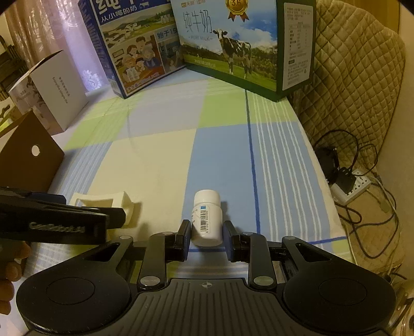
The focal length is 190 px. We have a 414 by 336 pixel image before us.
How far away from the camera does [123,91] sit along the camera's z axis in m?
0.38

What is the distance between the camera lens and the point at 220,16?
0.24 m

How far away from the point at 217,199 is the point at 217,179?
7.0 cm

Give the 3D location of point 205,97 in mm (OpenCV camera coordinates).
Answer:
(-3, -148, 329)

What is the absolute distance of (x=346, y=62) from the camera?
32.4 cm

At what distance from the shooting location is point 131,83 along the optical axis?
0.38 metres

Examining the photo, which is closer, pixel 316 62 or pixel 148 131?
pixel 148 131

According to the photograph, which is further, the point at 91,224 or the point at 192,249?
the point at 192,249

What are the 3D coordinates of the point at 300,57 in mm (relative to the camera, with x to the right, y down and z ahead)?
(157, -205, 250)

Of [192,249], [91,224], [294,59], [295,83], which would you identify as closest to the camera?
[91,224]

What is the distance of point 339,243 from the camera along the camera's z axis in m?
0.15

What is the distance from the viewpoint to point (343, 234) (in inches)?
6.06

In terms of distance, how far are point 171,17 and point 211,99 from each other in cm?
25.2

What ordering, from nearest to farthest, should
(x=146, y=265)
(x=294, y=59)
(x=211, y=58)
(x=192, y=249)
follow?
(x=146, y=265) → (x=192, y=249) → (x=294, y=59) → (x=211, y=58)

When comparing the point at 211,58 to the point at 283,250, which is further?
the point at 211,58

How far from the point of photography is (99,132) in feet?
1.07

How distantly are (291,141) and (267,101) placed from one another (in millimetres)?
104

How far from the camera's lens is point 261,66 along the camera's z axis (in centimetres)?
26.0

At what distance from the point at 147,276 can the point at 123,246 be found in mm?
28

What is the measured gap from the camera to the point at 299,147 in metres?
0.23

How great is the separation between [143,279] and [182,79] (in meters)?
0.43

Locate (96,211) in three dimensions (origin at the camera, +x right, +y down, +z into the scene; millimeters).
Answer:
(-82, 24, 126)

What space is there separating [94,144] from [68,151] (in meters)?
0.07
